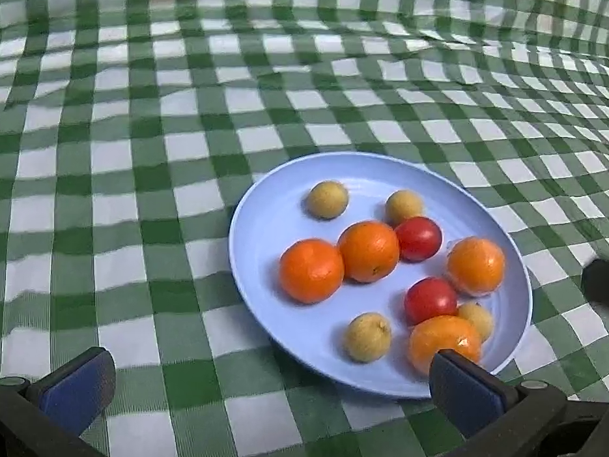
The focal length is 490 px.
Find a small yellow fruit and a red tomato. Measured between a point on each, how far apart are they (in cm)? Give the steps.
Small yellow fruit: at (366, 340), depth ≈ 25.7 cm
Red tomato: at (431, 296), depth ≈ 27.5 cm
Gap in the image plane ≈ 4.8 cm
Depth gap = 27.5 - 25.7 = 1.8 cm
Straight-line distance = √(gap in the image plane² + depth gap²) = √(4.8² + 1.8²) = 5.1 cm
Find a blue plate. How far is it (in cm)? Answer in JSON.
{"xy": [272, 216], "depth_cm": 32.6}
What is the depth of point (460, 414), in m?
0.109
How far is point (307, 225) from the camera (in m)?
0.333
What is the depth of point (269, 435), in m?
0.227
